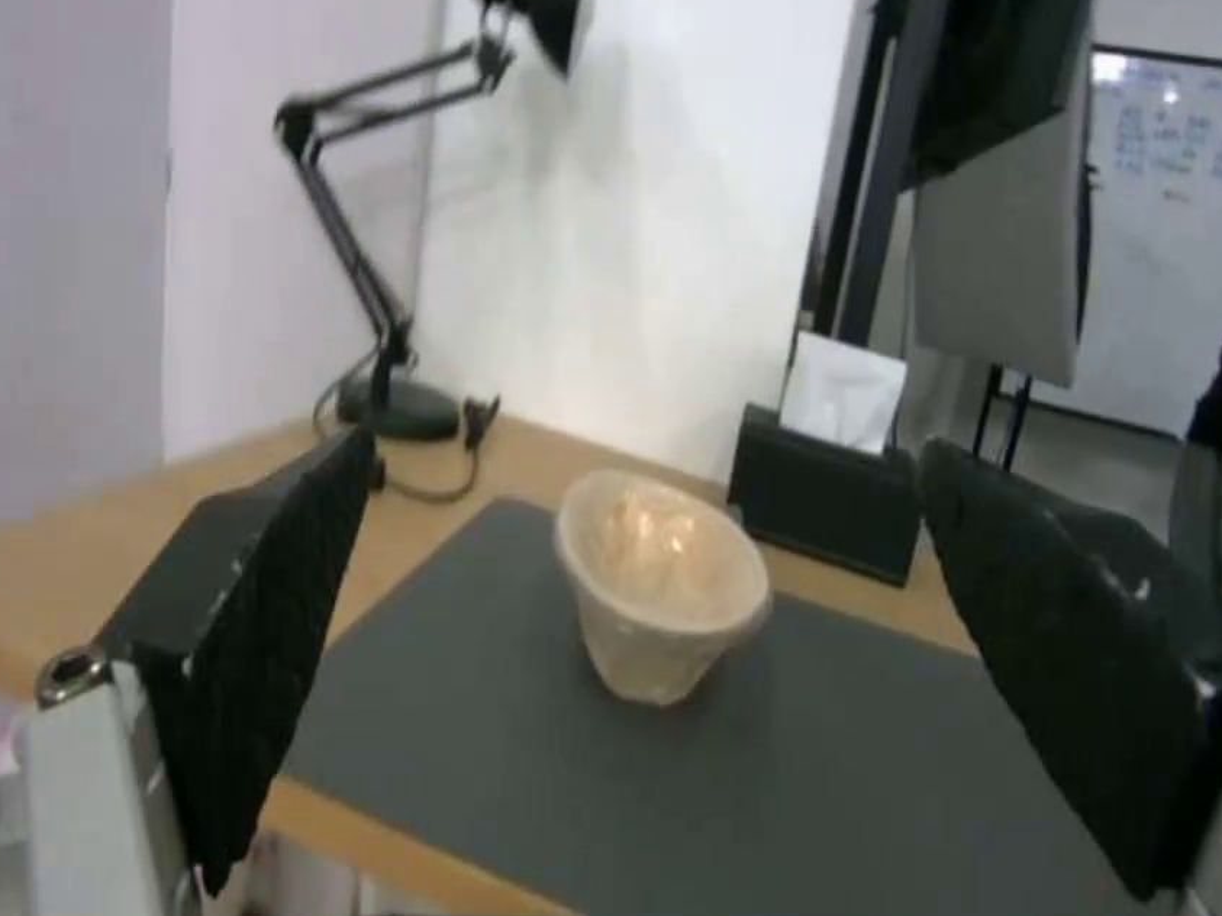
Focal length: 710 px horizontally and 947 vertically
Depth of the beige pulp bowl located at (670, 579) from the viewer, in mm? 555mm
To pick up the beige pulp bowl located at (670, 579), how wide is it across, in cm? 14.8cm
